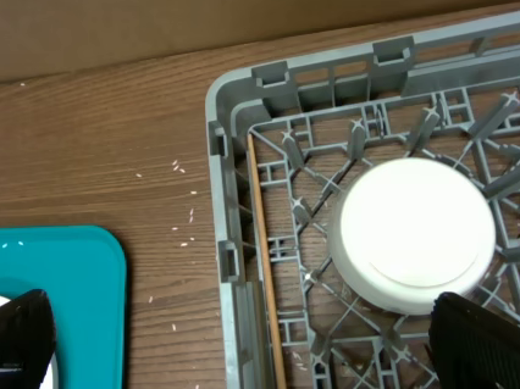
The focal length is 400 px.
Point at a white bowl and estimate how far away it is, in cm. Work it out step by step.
Pixel: (410, 232)
Edges: (356, 180), (468, 292)
Apparent size = sqrt((468 - 356)**2 + (292 - 180)**2) = 158 px
Actual size ~ 10.0 cm
Depth = focal length * actual size / apparent size = 400 * 10.0 / 158 = 25.3 cm
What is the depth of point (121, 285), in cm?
39.3
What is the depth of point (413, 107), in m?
0.38
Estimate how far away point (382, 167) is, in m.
0.28
